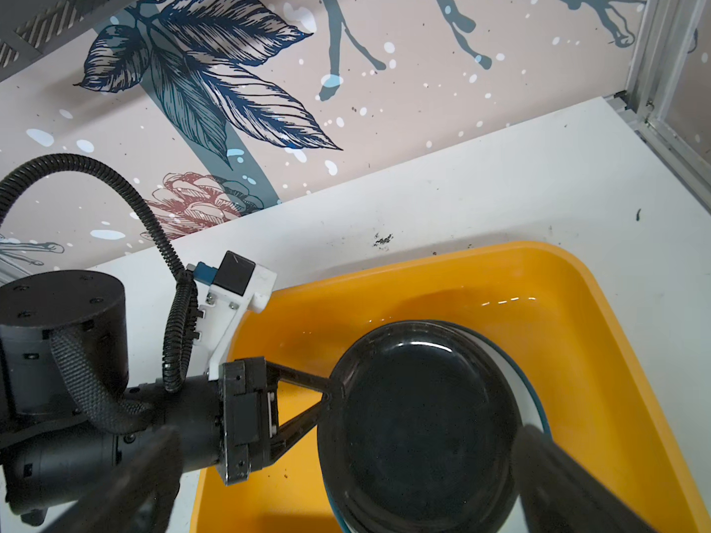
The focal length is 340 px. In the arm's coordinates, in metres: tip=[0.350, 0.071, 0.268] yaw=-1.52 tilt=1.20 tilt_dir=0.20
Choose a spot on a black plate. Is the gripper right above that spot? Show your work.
Black plate: pixel (434, 465)
Where the gripper would land: (452, 513)
Offset right in the image: about -0.008 m
Offset up in the image: about 0.028 m
Image right, in the arm's axes = (cos(yaw), sin(yaw)) = (cos(-1.52), sin(-1.52)) = (0.051, -0.999)
Image up, in the arm's axes = (-sin(yaw), cos(yaw)) = (0.999, 0.051)
Move = offset right * image right + offset up * image up = -0.008 * (0.051, -0.999) + 0.028 * (0.999, 0.051) = (0.028, 0.009) m
Goal = tip + move = (0.350, 0.071) + (0.028, 0.009) = (0.378, 0.080) m
Length of the move = sqrt(0.028^2 + 0.009^2) = 0.029 m
Lined up (within 0.02 m)? 0.029 >= 0.02, so no
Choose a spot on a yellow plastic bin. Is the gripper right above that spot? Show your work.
Yellow plastic bin: pixel (517, 291)
Where the gripper would land: (452, 513)
Offset right in the image: about 0.094 m
Offset up in the image: about 0.171 m
Image right, in the arm's axes = (cos(yaw), sin(yaw)) = (cos(-1.52), sin(-1.52)) = (0.051, -0.999)
Image up, in the arm's axes = (-sin(yaw), cos(yaw)) = (0.999, 0.051)
Move = offset right * image right + offset up * image up = 0.094 * (0.051, -0.999) + 0.171 * (0.999, 0.051) = (0.176, -0.085) m
Goal = tip + move = (0.350, 0.071) + (0.176, -0.085) = (0.526, -0.014) m
Length of the move = sqrt(0.176^2 + (-0.085)^2) = 0.195 m
Lined up (within 0.02 m)? 0.195 >= 0.02, so no
